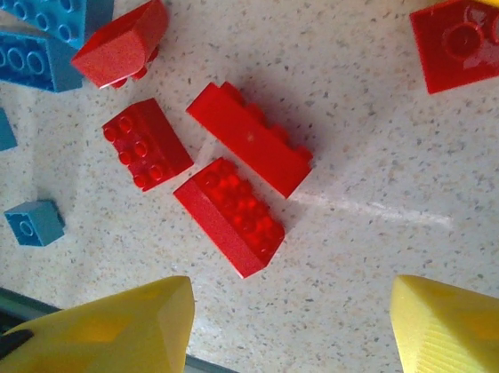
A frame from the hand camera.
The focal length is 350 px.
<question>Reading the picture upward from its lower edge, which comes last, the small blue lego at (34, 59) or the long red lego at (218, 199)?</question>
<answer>the small blue lego</answer>
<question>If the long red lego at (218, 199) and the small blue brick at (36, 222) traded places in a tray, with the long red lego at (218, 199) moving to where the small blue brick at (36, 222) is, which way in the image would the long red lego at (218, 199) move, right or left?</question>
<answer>left</answer>
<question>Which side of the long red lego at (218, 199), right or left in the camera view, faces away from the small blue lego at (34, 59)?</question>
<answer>right</answer>
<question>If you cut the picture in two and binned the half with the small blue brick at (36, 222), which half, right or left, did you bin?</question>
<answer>left</answer>
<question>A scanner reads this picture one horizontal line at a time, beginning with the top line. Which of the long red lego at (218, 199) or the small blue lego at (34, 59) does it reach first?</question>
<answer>the small blue lego</answer>
